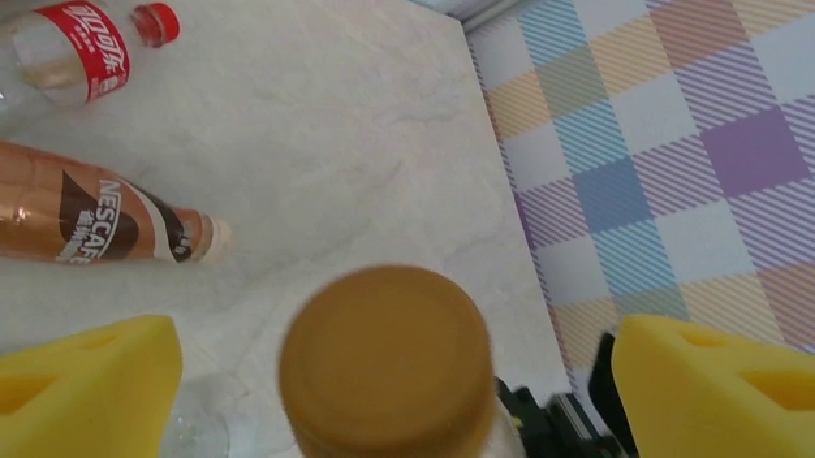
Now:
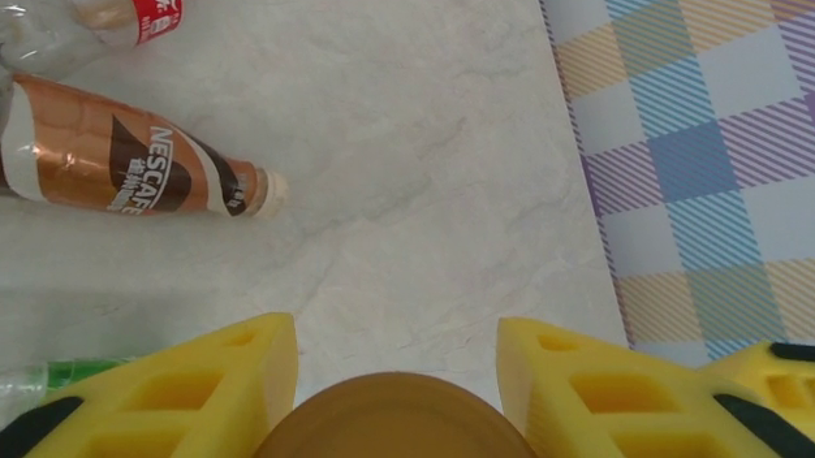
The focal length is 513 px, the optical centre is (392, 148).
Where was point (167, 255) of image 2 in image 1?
[113, 303]
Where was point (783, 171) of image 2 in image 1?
[687, 200]
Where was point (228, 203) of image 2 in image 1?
[174, 250]
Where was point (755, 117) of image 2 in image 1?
[662, 153]
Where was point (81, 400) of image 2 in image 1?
on the gripper
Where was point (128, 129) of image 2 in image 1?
[77, 183]
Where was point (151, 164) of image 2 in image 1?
[100, 215]
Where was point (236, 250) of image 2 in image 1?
[182, 295]
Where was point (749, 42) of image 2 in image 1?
[652, 86]
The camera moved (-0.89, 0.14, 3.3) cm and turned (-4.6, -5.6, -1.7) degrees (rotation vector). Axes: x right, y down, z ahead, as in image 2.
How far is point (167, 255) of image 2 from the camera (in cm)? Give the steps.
Match in image 1: (113, 303)
Lens distortion: small
With the camera's turn undone = (113, 303) rotated by (4.6, 5.6, 1.7) degrees = (176, 246)
Shift in x = 176 - 167 = 9 px, too small to triangulate
Depth by eye ~ 30.7 cm
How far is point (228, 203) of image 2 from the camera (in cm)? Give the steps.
Match in image 1: (174, 250)
Lens distortion: small
With the camera's turn undone = (174, 250) rotated by (4.6, 5.6, 1.7) degrees = (231, 199)
Shift in y = 199 - 203 = -4 px, too small to triangulate
Depth by eye ~ 30.8 cm
